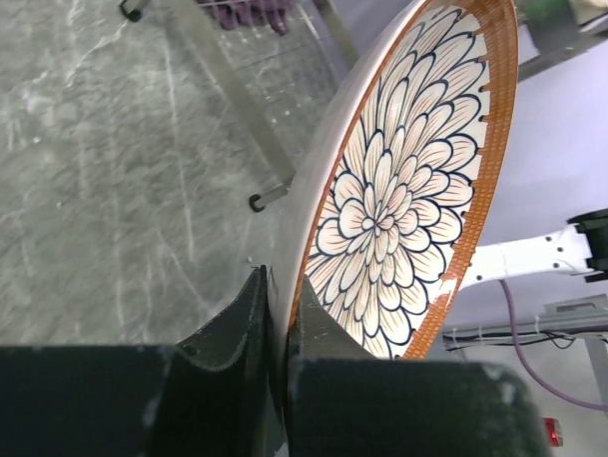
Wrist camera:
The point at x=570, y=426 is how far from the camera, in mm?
817 mm

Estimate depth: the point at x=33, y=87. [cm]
33.4 cm

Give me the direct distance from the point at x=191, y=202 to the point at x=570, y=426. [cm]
90.7 cm

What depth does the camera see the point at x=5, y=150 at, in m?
0.304 m

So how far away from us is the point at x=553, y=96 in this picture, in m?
0.642 m

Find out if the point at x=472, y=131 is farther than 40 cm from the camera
no

